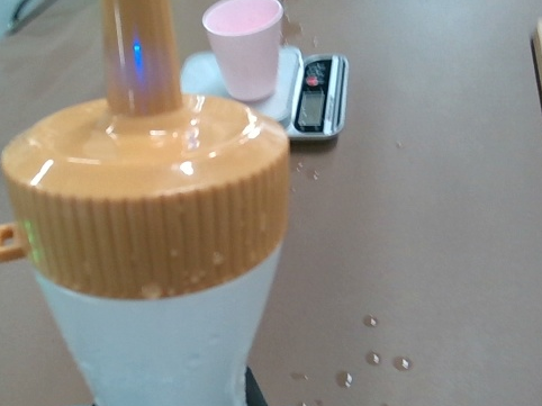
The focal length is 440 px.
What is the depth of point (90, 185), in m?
0.071
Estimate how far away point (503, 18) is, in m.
0.537
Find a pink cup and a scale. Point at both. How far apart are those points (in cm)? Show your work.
Pink cup: pixel (242, 26), depth ≈ 43.9 cm
Scale: pixel (307, 102), depth ≈ 47.8 cm
Offset in the image plane ≈ 9.9 cm
Depth offset = 47.8 − 43.9 = 3.9 cm
Straight-line distance = √(offset in the image plane² + depth offset²) = √(9.9² + 3.9²) = 10.6 cm
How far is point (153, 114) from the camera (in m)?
0.086
